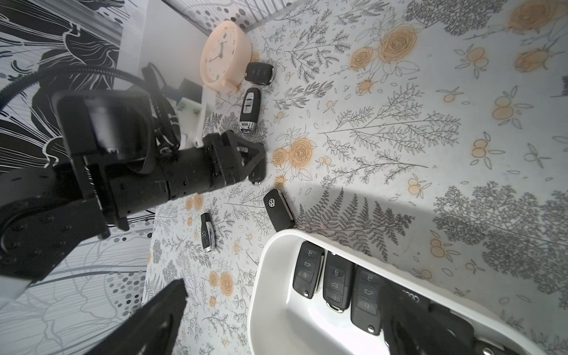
the clock seen at (x=227, y=51) from fingertips, gripper axes: left: 4.4 inches / up: 4.8 inches / forward: 15.9 inches
fingertip distance (the key seen at (x=310, y=255)): 6.8 inches
